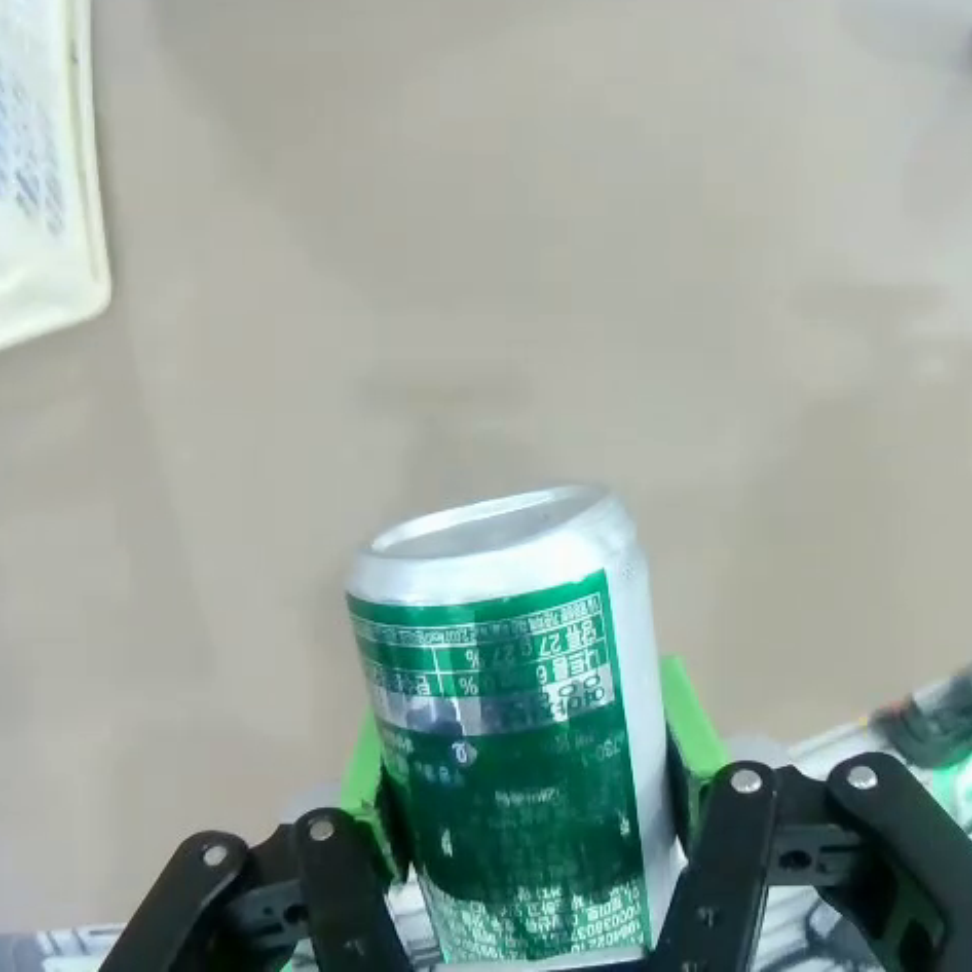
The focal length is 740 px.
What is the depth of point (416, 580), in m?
0.108
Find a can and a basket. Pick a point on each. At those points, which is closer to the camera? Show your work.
Can: at (498, 611), depth: about 10.5 cm
Basket: at (15, 272), depth: about 24.9 cm
Comparison: 10.5 < 24.9
Closer: can
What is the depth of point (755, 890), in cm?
8.2
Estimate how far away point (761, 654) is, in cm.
43.1
